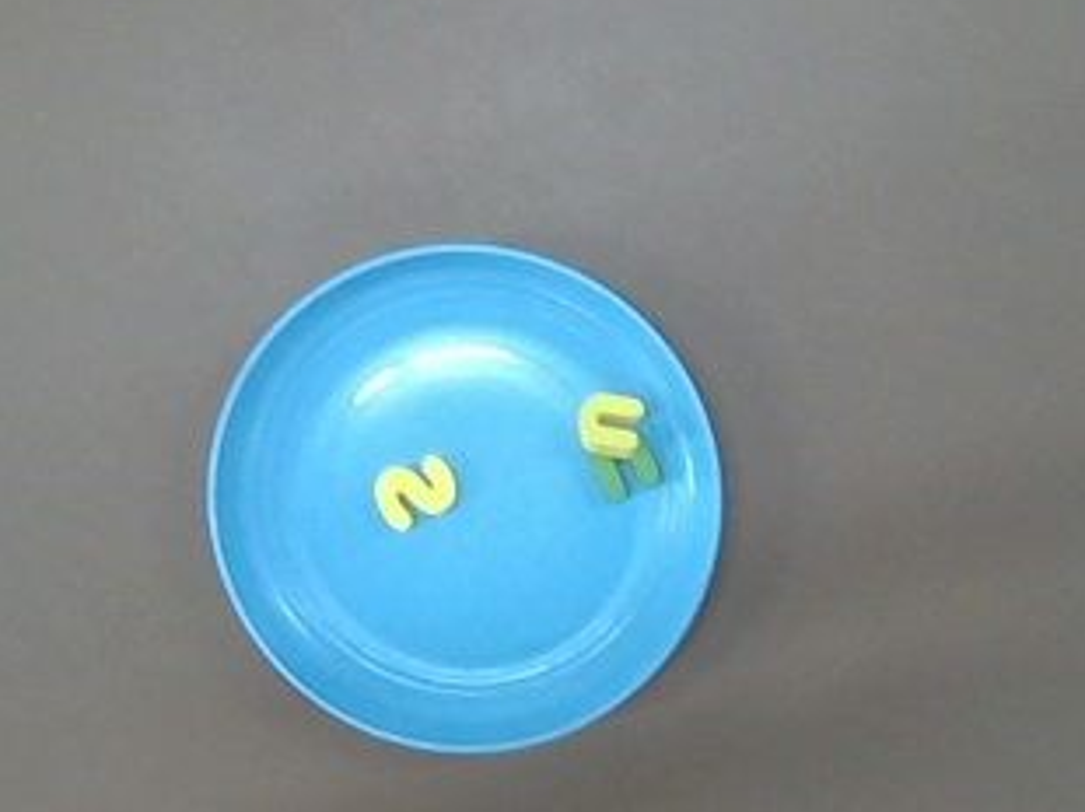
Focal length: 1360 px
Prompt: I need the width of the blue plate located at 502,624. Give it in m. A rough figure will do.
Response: 0.20

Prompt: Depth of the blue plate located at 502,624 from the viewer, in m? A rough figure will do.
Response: 0.55

